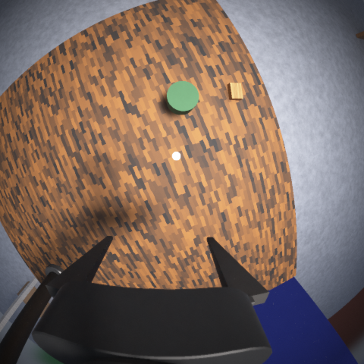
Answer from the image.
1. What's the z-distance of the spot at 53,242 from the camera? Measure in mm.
About 414 millimetres
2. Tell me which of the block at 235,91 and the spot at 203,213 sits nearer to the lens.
The block at 235,91
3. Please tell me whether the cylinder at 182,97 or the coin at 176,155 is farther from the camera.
The coin
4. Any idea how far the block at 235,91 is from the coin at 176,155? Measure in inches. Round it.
About 8 inches
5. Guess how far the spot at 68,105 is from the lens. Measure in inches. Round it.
About 13 inches
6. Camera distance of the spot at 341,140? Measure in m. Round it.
About 1.15 metres
